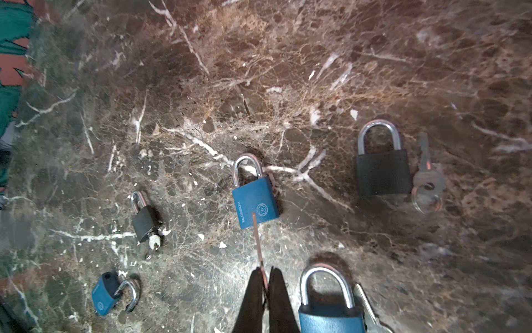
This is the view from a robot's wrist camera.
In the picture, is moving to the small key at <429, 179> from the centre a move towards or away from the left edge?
Away from.
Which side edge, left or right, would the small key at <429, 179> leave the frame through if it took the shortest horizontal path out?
Right.
